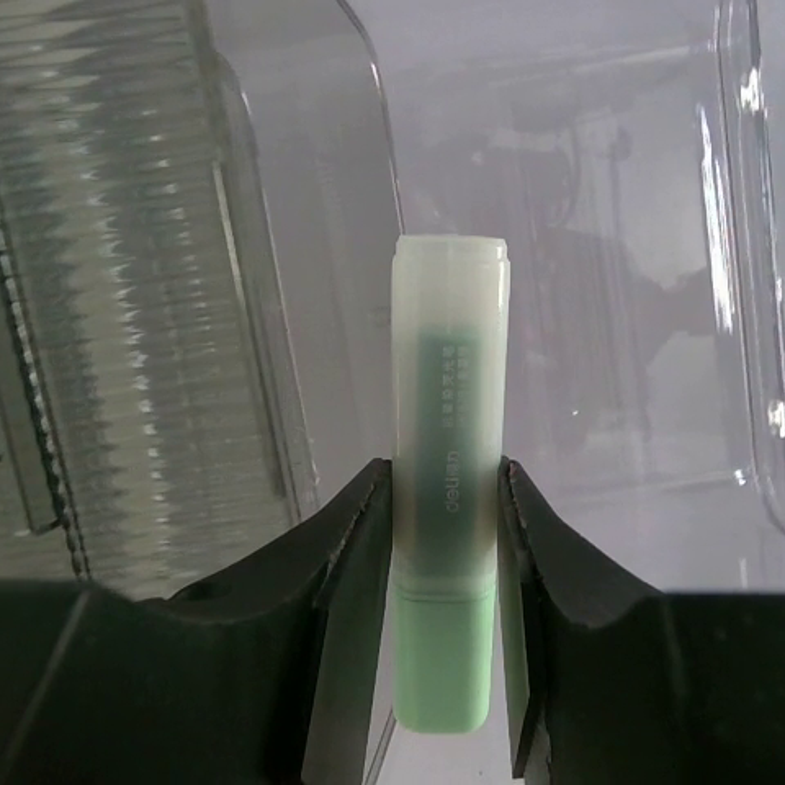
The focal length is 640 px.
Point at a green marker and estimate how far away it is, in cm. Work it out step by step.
Location: (450, 491)
Edge pixels: (448, 733), (450, 236)
Span in pixels = √((450 − 448)² + (733 − 236)²) = 497 px
Actual span ≈ 10.9 cm
Distance = focal length × actual span / span in pixels = 640 × 10.9 / 497 = 14.0 cm
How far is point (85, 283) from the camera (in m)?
0.129
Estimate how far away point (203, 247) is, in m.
0.126
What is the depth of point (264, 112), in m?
0.291
